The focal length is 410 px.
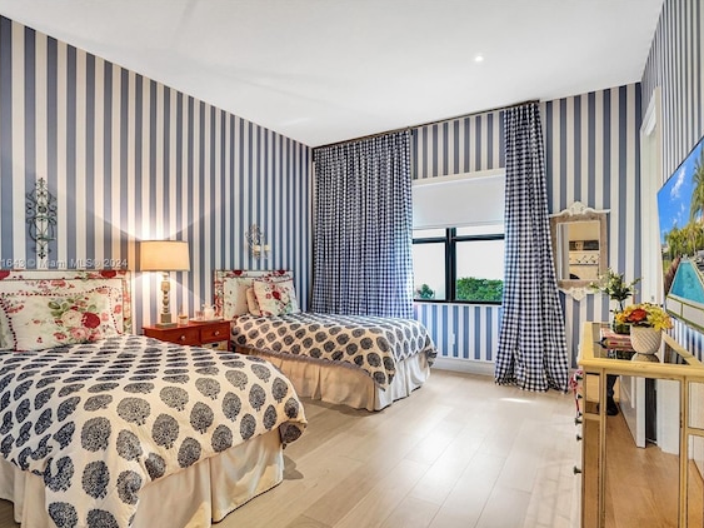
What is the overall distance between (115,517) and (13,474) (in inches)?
41.6

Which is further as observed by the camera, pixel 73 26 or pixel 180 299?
pixel 180 299

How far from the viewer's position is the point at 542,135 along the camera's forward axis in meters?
4.14

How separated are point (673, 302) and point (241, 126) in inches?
172

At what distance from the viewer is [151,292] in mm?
3862

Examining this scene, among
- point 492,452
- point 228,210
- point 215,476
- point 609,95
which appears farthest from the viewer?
point 228,210

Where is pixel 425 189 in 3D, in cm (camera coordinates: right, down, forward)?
(89, -89, 493)

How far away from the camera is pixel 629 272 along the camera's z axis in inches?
148

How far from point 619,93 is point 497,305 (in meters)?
2.36

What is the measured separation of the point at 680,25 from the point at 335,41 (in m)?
2.12

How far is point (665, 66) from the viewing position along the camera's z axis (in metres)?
2.49

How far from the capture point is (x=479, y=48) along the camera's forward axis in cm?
311

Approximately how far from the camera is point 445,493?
7.24ft

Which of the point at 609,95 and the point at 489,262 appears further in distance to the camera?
the point at 489,262

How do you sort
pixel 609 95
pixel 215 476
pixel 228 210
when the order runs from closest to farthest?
pixel 215 476
pixel 609 95
pixel 228 210

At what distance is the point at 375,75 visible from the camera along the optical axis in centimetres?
361

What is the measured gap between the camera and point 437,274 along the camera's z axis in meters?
5.00

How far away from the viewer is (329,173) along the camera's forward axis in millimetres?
5602

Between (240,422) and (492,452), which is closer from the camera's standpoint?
(240,422)

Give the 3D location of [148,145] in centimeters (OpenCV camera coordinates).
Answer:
(-186, -108, 387)

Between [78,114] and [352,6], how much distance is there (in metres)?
2.34

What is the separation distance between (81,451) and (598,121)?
4.59 metres

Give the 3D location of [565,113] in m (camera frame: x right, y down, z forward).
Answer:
(2.15, -1.51, 4.07)
